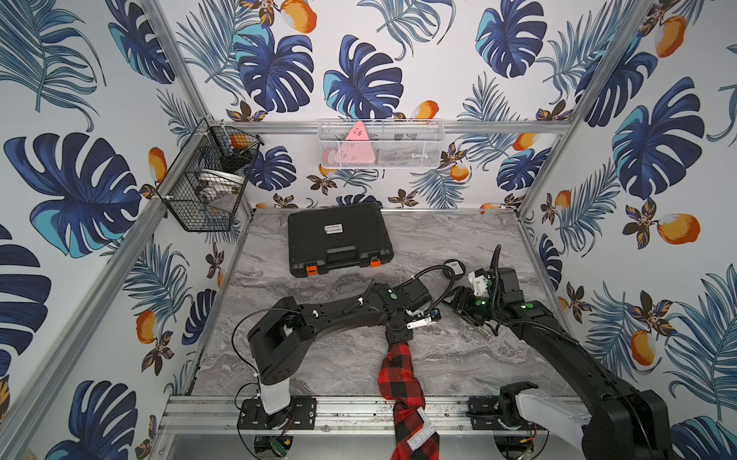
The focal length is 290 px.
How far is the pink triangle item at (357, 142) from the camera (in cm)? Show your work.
Real size ~ 13.1 cm
Opposite edges: (357, 121), (357, 163)
Apparent size = 163 - 121 = 42 px
Distance = focal length * real size / apparent size = 290 * 13.1 / 42 = 90.5 cm
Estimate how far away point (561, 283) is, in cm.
102.5
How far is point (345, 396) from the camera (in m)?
0.795
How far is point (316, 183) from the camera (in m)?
1.175
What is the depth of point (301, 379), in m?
0.822
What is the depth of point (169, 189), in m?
0.737
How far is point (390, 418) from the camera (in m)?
0.754
